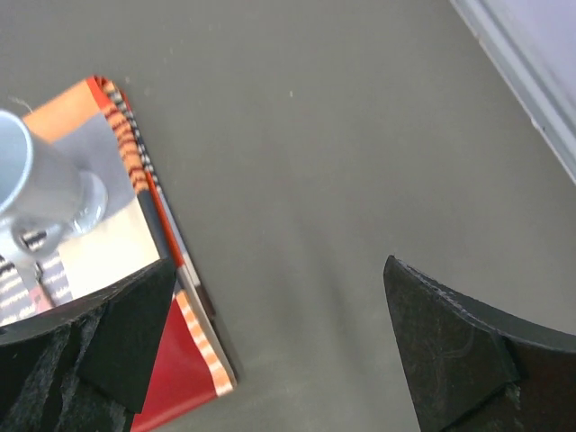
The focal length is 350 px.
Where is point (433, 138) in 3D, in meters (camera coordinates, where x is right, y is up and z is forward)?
(0.121, 0.067, 0.293)

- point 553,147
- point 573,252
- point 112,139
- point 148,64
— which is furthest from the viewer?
point 148,64

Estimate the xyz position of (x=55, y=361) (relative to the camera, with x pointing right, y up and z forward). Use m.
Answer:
(-0.048, -0.029, 0.072)

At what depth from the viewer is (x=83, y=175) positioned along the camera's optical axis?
0.319 meters

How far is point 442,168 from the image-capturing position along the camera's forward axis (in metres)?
0.285

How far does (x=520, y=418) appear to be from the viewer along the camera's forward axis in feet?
0.218

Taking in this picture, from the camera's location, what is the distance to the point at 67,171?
0.890ft

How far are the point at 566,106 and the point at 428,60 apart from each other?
116 mm

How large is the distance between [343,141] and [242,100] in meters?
0.104

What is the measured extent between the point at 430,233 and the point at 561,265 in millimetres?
93

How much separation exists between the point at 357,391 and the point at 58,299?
261mm

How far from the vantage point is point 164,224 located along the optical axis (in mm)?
299

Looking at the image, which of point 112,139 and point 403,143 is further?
point 112,139

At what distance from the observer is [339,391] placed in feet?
0.836

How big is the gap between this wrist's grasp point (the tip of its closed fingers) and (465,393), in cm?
8.3

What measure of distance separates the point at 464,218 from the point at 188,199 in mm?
229

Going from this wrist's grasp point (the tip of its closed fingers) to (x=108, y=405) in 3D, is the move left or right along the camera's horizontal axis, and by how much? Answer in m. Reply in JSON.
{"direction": "left", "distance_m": 0.045}

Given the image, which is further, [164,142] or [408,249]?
[164,142]

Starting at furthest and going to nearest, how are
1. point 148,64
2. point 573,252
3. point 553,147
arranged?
point 148,64
point 553,147
point 573,252

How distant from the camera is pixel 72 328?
78 mm

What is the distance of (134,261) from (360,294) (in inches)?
7.48

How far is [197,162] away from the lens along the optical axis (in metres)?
0.320

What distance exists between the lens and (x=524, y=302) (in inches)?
9.89

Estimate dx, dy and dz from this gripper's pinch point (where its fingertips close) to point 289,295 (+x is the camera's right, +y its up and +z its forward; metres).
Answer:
(0.005, -0.040, 0.129)

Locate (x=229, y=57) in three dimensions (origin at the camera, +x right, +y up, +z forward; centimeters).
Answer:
(-5.7, 15.9, 34.5)

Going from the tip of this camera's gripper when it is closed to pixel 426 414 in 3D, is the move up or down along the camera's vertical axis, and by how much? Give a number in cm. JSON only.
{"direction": "down", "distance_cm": 3.9}

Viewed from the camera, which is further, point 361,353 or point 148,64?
point 148,64
